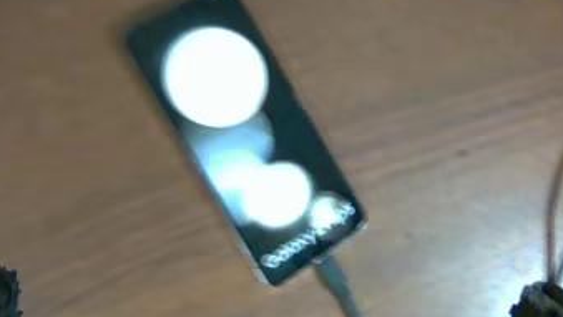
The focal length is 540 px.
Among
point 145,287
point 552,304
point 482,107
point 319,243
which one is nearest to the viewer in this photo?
point 552,304

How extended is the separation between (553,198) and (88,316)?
297 millimetres

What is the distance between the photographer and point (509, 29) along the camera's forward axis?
360 millimetres

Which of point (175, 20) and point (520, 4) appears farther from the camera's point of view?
point (520, 4)

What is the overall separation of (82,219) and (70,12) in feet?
0.369

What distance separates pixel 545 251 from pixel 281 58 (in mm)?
214

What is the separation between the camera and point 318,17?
325 mm

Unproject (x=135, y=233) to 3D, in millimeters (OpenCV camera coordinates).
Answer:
(-78, 40, 292)

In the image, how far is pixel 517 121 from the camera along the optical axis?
0.358 m

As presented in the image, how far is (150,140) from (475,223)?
0.681ft

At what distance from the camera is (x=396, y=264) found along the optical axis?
33.0 centimetres

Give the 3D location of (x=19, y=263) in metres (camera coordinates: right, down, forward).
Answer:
(-0.134, 0.053, 0.277)

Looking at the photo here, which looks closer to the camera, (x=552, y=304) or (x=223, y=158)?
(x=552, y=304)

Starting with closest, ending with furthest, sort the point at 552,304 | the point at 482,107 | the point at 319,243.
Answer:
the point at 552,304, the point at 319,243, the point at 482,107

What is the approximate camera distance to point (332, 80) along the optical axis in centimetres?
32.6

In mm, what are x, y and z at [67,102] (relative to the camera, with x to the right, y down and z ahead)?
(-115, -30, 286)

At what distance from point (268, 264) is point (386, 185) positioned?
87 millimetres

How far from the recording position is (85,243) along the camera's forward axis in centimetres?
28.5

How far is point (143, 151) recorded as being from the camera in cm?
29.5

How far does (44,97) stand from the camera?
28.3cm

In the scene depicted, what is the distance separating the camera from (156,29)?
0.295 m

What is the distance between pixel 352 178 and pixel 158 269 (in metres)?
0.123
